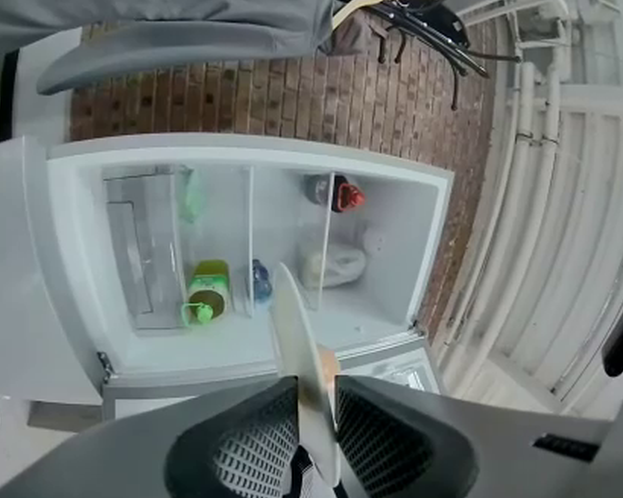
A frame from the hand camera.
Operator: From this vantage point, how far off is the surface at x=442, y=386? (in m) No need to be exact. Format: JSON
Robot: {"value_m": 0.50}
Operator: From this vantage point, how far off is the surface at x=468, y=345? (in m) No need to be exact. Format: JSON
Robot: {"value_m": 1.44}
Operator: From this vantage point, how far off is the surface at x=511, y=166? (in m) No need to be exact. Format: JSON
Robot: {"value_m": 1.10}
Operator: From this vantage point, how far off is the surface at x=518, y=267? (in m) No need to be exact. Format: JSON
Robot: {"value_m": 1.10}
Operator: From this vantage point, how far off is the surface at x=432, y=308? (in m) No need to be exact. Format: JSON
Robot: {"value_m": 1.59}
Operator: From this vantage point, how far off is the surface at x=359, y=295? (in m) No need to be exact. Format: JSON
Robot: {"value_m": 0.79}
